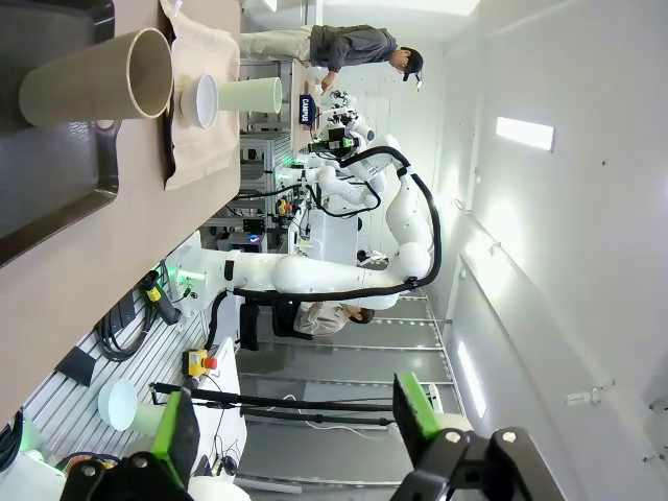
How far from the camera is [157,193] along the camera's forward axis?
25.06 inches

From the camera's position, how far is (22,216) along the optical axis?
0.314 meters

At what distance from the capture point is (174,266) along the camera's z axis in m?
1.010

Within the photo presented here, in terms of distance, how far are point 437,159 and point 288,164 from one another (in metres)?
2.680

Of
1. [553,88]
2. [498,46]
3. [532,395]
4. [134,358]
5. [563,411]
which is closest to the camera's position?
[134,358]

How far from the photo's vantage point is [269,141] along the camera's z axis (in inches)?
90.71

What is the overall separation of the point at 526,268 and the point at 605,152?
3.864 ft

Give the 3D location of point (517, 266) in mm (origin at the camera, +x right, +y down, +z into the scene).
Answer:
(1504, 64, 2723)

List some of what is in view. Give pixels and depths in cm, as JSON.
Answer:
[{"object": "tan cup", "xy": [95, 82], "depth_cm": 25.9}]

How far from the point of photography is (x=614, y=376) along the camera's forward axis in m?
1.479

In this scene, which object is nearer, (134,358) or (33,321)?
(33,321)

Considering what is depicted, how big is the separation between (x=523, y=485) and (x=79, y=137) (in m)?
0.534

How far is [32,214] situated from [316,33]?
2.404m

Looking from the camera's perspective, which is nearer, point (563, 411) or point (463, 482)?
point (463, 482)

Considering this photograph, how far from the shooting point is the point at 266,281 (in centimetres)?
103.3

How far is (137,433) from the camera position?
0.773 meters

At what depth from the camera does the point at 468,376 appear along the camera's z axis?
11.354 ft

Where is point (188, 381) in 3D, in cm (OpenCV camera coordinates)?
(-43.6, 39.0, 110.6)
